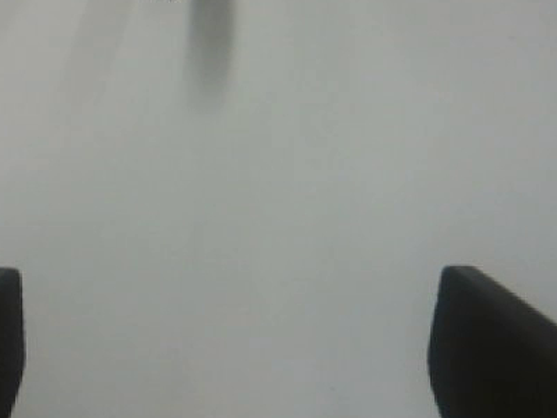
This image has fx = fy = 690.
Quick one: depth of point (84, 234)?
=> 398 mm.
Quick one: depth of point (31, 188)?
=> 414 mm.
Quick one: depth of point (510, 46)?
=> 484 mm.
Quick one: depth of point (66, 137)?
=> 435 mm.
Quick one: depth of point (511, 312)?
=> 101 mm.
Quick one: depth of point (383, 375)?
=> 360 mm.
